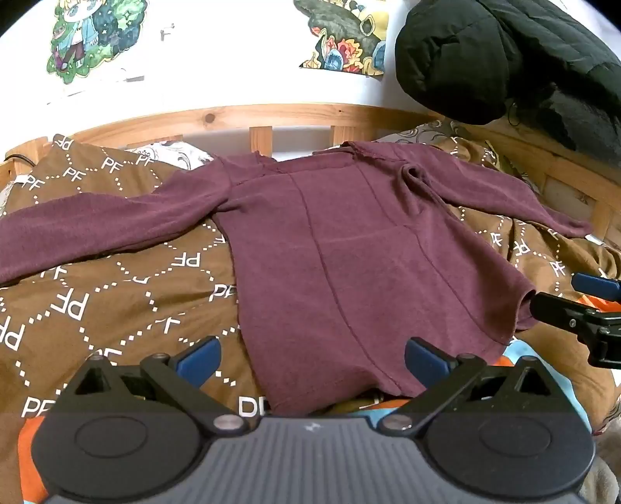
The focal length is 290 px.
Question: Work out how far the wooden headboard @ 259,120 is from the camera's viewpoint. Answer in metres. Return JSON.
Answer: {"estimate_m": 0.588}

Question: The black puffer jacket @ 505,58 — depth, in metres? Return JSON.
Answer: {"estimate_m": 0.322}

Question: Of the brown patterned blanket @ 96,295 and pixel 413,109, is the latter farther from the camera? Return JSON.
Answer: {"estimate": true}

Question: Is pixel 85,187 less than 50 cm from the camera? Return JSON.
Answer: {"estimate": true}

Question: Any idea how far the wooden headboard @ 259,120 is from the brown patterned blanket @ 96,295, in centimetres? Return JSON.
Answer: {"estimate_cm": 51.8}

